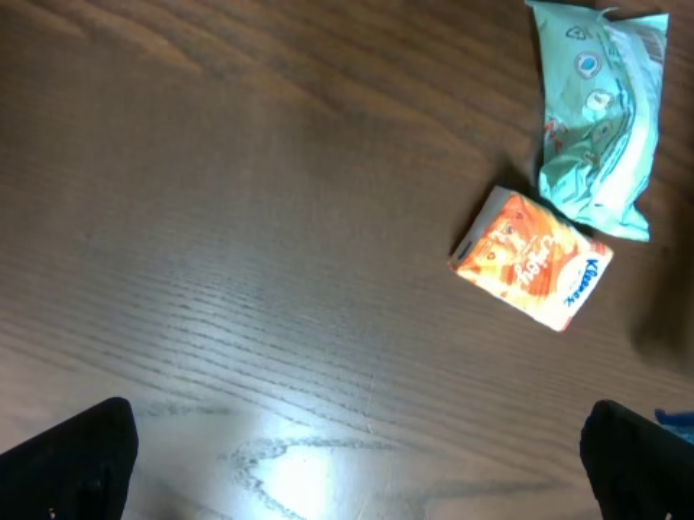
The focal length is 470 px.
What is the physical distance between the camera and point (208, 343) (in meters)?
0.28

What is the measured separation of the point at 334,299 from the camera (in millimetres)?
275

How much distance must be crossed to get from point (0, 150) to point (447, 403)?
290mm

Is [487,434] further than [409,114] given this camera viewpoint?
Yes

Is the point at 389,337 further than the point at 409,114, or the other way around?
the point at 389,337

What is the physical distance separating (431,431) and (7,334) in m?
0.26

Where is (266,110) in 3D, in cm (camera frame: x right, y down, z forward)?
(-4.3, -8.1, 25.5)

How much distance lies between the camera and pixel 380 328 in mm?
279

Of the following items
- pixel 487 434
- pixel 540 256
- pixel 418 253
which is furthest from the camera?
pixel 487 434

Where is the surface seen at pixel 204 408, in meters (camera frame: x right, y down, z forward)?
(-0.085, 0.089, 0.281)

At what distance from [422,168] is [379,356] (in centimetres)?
11.3

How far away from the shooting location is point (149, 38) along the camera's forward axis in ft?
0.81

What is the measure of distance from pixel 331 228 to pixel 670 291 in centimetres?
21.3

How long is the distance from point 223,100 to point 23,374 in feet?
0.64

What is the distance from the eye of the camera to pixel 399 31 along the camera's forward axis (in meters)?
0.25

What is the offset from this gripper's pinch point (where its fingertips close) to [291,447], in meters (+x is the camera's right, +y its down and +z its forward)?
(-0.035, 0.081, 0.193)

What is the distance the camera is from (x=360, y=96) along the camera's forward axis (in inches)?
10.10

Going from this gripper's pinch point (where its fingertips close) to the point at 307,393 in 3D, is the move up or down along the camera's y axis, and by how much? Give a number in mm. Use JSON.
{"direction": "down", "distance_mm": 47}

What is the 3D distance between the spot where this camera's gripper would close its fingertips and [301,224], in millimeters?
181

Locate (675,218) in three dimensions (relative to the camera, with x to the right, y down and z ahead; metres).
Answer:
(0.199, -0.025, 0.277)

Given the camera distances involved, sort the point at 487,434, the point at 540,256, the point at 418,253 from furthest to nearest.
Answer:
1. the point at 487,434
2. the point at 418,253
3. the point at 540,256

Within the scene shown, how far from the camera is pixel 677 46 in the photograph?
26.1 centimetres

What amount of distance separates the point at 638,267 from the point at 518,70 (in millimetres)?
140

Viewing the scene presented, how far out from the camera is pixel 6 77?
0.806 feet

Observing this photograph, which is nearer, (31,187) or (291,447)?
(31,187)

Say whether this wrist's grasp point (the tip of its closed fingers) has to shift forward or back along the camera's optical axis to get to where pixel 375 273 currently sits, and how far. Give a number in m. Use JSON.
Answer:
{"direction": "forward", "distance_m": 0.178}

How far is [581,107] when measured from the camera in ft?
0.77
